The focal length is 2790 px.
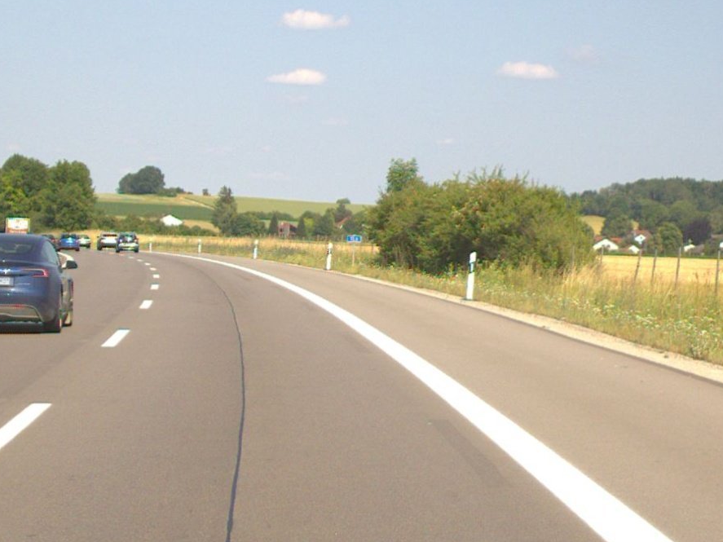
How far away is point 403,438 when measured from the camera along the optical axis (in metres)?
19.9

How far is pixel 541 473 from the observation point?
17155 millimetres

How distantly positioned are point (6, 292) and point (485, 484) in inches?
860

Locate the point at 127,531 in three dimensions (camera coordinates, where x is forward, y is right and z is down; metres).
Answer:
(13.85, -1.16, 1.29)

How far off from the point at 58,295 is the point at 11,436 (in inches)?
714

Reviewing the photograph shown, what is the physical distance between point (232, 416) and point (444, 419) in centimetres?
167

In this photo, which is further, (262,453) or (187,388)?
(187,388)

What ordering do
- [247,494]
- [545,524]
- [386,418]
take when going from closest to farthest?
[545,524] → [247,494] → [386,418]

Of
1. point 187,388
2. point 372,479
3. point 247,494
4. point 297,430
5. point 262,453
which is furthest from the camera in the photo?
point 187,388

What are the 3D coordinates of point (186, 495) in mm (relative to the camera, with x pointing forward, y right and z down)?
(15630, -980, 1248)

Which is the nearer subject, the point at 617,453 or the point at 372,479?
the point at 372,479

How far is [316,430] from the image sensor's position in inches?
802

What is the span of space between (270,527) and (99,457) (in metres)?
4.31

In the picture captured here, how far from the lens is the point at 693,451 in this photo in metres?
18.8

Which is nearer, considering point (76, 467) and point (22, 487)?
point (22, 487)

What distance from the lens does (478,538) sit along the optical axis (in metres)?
13.6

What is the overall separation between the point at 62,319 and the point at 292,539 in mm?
24751

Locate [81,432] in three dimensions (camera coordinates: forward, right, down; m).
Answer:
(20.04, -2.01, 1.15)

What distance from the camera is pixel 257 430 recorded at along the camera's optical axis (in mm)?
20367

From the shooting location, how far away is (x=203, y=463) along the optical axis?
1765cm

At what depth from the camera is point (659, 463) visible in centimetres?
1790

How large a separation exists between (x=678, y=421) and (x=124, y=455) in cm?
519

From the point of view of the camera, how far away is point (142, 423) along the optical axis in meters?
21.2
